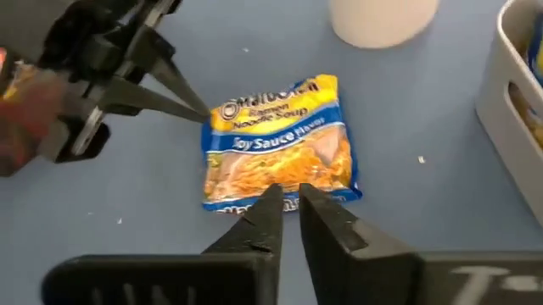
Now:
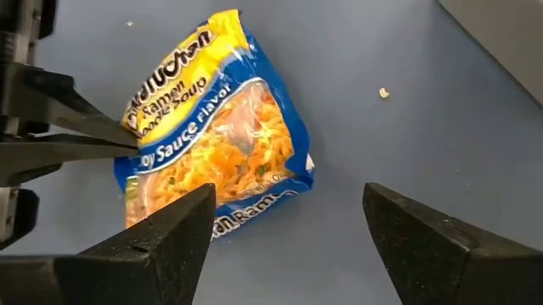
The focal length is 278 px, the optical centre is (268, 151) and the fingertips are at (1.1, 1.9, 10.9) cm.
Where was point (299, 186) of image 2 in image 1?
[352, 196]
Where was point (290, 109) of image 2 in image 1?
[353, 148]
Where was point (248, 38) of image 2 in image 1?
[338, 96]
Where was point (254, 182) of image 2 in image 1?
[328, 183]
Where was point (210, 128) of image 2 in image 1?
[303, 141]
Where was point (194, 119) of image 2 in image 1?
[292, 132]
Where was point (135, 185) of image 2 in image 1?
[212, 158]
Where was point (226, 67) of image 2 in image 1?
[324, 108]
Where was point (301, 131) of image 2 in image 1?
[356, 164]
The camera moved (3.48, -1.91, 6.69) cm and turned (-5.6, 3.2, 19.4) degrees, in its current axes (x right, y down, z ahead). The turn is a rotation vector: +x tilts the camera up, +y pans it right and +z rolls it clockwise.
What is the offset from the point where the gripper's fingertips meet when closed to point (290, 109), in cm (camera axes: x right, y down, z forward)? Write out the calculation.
Match in image 1: (353, 148)
Lens distortion: small
With the camera's turn undone = (353, 148) rotated by (5.6, -3.2, -19.4) degrees = (327, 96)
Disparity in x = 327 - 290 = 37 px
Pixels from centre = 327 - 268 = 59 px
Depth = (focal length * move right - pixels from centre * move ahead) / disparity = (278 * 3.48 - 59 * 6.69) / 37 = (967.44 - 394.71) / 37 = 572.73 / 37 = 15.5 cm
Right of the camera = (x - centre x) * depth / focal length = (290 - 268) * 15.5 / 278 = 1.2 cm
Down from the camera = (y - centre y) * depth / focal length = (109 - 151) * 15.5 / 278 = -2.3 cm
Offset = (right, down, depth) - fingertips = (1.2, -2.3, 15.5) - (1.1, 1.9, 10.9) = (0.1, -4.2, 4.6) cm
Between the fingers? no
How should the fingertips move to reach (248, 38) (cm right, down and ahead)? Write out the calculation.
Match in image 1: (338, 96)
Lens distortion: small
With the camera's turn undone = (338, 96) rotated by (5.6, -3.2, -19.4) degrees = (297, 50)
Disparity in x = 297 - 248 = 49 px
Pixels from centre = 297 - 268 = 29 px
Depth = (focal length * move right - pixels from centre * move ahead) / disparity = (278 * 3.48 - 29 * 6.69) / 49 = (967.44 - 194.01) / 49 = 773.43 / 49 = 15.8 cm
Right of the camera = (x - centre x) * depth / focal length = (248 - 268) * 15.8 / 278 = -1.1 cm
Down from the camera = (y - centre y) * depth / focal length = (38 - 151) * 15.8 / 278 = -6.4 cm
Offset = (right, down, depth) - fingertips = (-1.1, -6.4, 15.8) - (1.1, 1.9, 10.9) = (-2.2, -8.3, 4.9) cm
Between the fingers? no
